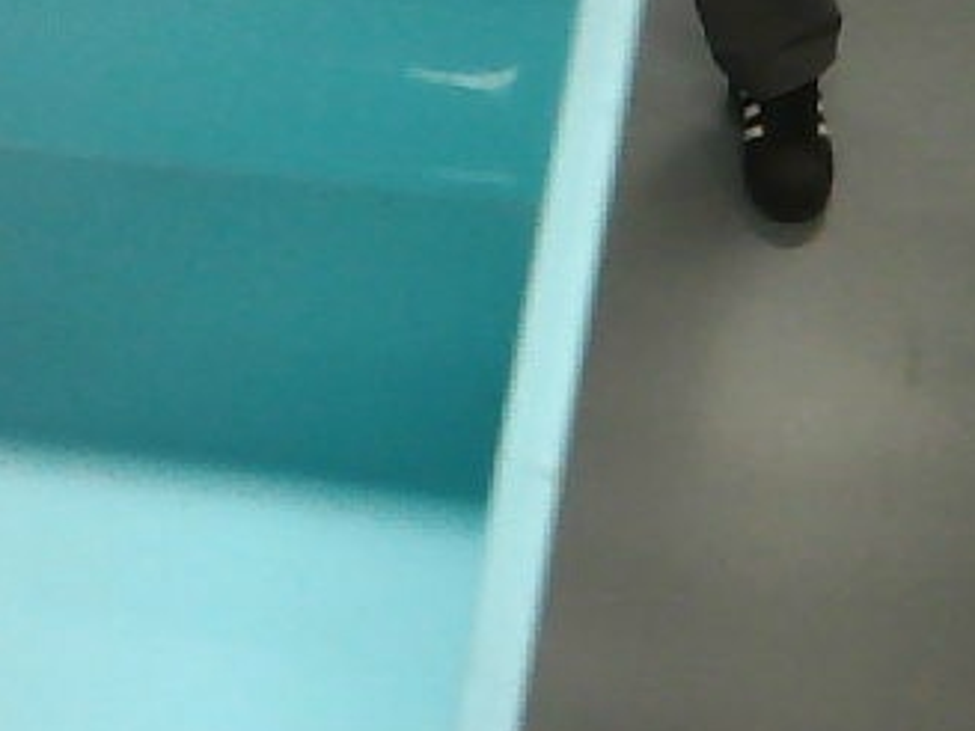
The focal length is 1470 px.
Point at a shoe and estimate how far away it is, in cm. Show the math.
Pixel: (786, 138)
Opposite edges: (744, 159), (832, 144)
Size in the image = sqrt((832 - 744)^2 + (159 - 144)^2) = 89 px
Actual size ≈ 8.3 cm
Distance from the camera = focal length * actual size / size in the image = 1470 * 8.3 / 89 = 137.1 cm
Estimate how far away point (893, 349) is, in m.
1.382
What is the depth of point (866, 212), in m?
1.459
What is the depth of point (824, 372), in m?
1.377
